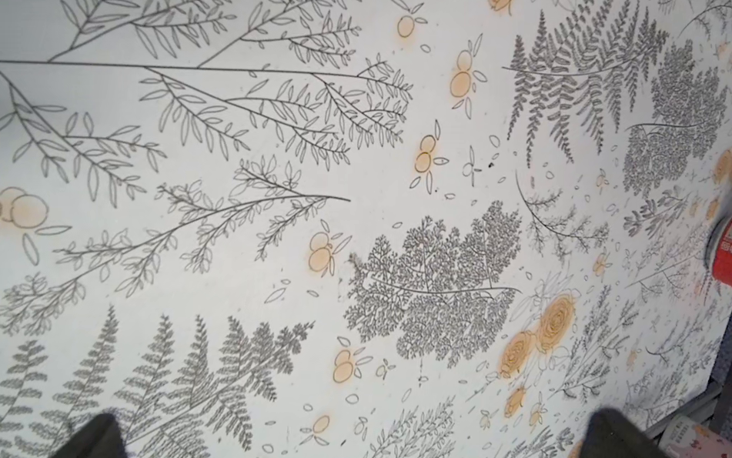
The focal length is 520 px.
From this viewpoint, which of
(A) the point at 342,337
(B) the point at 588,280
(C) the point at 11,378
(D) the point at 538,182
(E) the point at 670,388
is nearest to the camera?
(C) the point at 11,378

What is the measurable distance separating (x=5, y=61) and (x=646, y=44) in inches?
13.21

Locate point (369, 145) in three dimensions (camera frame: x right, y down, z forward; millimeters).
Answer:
(1, -33, 209)

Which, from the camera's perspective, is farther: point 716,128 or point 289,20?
point 716,128

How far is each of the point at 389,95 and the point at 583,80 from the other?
0.142 meters

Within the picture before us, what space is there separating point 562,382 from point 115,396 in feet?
1.052

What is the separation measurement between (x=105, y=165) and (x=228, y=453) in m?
0.126

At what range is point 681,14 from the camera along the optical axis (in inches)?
13.02

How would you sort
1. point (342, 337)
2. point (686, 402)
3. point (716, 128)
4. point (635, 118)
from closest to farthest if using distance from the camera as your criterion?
point (342, 337), point (635, 118), point (716, 128), point (686, 402)

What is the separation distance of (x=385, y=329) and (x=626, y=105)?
0.208 m

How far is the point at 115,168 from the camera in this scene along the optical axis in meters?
0.152

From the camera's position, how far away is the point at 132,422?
19.0 cm

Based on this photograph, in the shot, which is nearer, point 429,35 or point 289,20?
point 289,20

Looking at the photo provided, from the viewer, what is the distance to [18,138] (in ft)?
0.437

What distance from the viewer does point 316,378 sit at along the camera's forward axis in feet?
0.786

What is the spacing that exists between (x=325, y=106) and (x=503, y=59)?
0.101 metres

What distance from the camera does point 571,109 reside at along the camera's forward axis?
291 millimetres

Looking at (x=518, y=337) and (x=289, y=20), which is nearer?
(x=289, y=20)

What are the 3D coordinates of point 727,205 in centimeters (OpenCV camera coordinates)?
(34.3, -2.4, 50.8)

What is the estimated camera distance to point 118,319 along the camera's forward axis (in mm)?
171

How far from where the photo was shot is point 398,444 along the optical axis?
298mm

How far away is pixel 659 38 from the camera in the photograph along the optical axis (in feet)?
1.061

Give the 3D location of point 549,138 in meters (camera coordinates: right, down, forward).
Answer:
(0.102, -0.049, 0.288)
